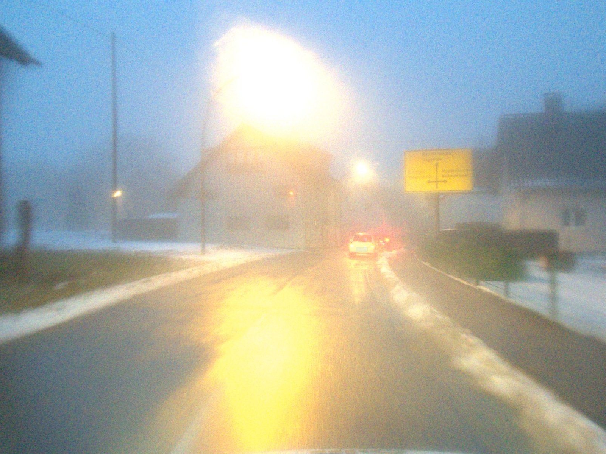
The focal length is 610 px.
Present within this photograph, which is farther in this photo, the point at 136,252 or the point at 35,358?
the point at 136,252

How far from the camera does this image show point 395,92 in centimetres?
2490

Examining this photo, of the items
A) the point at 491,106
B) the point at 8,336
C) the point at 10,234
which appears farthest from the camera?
the point at 491,106

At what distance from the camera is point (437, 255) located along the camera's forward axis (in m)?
24.9

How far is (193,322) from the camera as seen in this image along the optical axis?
973 cm

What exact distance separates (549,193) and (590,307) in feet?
89.4

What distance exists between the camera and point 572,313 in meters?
9.16

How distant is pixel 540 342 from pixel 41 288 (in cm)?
1030

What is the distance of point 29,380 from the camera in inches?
240

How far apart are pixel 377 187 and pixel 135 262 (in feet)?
33.9

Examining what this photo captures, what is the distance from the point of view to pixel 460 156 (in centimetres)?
2464

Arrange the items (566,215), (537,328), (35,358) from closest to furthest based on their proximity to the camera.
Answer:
(35,358) → (537,328) → (566,215)

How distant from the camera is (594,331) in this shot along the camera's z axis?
825 cm

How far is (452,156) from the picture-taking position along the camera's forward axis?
2472cm

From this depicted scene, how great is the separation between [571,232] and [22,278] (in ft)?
98.9

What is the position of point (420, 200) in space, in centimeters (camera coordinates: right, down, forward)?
(487, -106, 2514)

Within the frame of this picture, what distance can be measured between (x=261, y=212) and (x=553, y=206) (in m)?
24.4

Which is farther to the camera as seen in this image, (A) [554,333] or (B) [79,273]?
(B) [79,273]

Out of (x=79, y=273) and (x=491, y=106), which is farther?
(x=491, y=106)

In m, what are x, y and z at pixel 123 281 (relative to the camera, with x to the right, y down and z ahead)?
(-4.34, 1.25, 14.97)

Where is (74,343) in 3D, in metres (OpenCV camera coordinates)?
(-2.94, 1.42, 7.99)

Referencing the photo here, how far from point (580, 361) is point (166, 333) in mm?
5500

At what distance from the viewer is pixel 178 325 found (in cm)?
967
